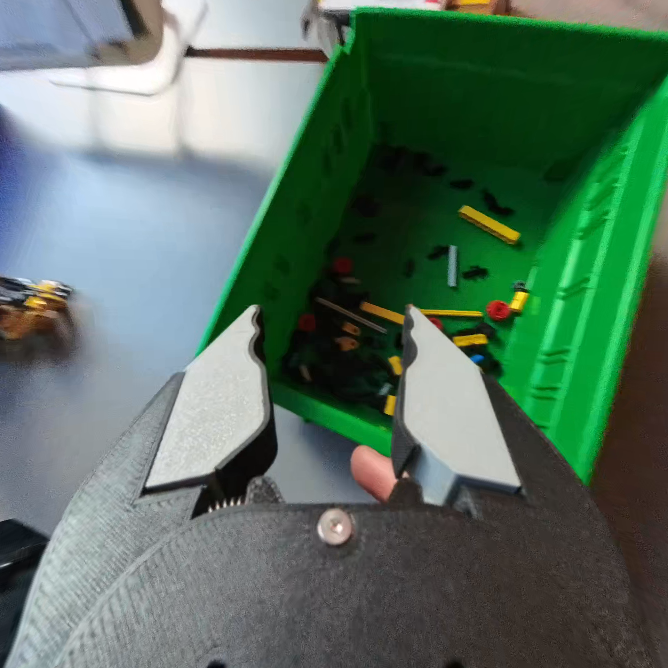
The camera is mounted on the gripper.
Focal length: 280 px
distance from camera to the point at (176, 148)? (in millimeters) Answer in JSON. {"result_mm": 344}
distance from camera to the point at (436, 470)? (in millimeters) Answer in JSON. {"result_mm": 64}
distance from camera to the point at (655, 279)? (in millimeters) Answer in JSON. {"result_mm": 229}
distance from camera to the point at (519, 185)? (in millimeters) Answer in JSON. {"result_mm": 260}
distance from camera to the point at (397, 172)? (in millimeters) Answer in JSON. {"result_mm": 284}
